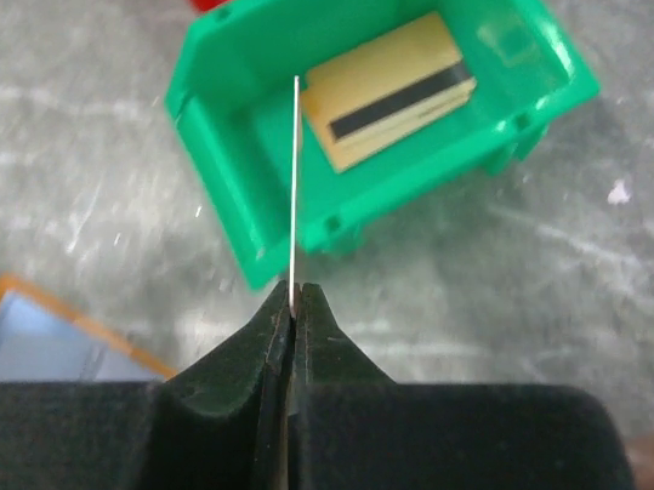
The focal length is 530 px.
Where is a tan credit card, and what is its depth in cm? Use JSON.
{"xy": [393, 84], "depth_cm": 30.1}
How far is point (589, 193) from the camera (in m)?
0.283
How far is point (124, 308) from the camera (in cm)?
31.5
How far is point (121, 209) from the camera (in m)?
0.324
